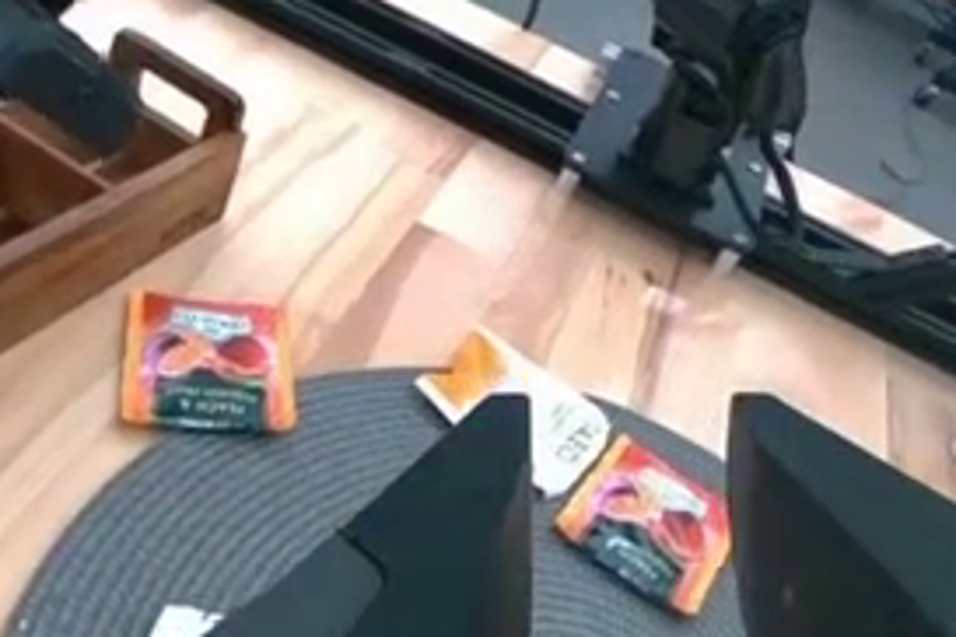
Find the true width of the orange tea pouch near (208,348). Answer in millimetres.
66 mm
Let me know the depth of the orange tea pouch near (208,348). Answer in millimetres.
459 mm
